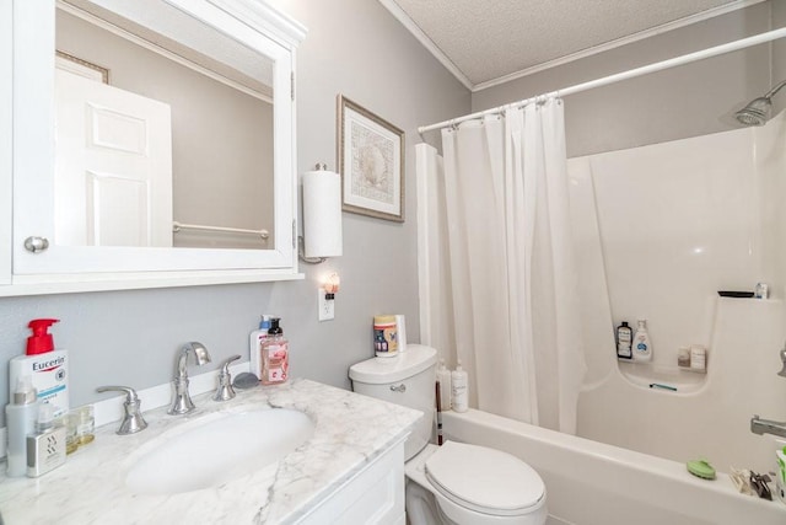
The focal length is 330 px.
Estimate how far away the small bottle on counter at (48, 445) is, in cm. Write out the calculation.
Edge pixels: (44, 404), (44, 474)
Physical size ≈ 11.9 cm
Size in pixels = 474 - 404 = 70 px
Distance from the camera = focal length × physical size / size in pixels = 330 × 11.9 / 70 = 56.1 cm
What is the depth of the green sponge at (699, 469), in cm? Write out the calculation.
Edge pixels: (686, 464), (716, 474)
Physical size ≈ 10.4 cm
Size in pixels = √((716 - 686)² + (474 - 464)²) = 32 px
Distance from the camera = focal length × physical size / size in pixels = 330 × 10.4 / 32 = 107.2 cm
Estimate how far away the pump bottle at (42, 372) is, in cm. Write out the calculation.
Edge pixels: (56, 318), (55, 413)
Physical size ≈ 17.4 cm
Size in pixels = √((56 - 55)² + (413 - 318)²) = 95 px
Distance from the camera = focal length × physical size / size in pixels = 330 × 17.4 / 95 = 60.4 cm
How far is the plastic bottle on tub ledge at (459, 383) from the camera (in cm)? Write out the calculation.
Edge pixels: (459, 360), (459, 412)
Physical size ≈ 24.2 cm
Size in pixels = 412 - 360 = 52 px
Distance from the camera = focal length × physical size / size in pixels = 330 × 24.2 / 52 = 153.6 cm
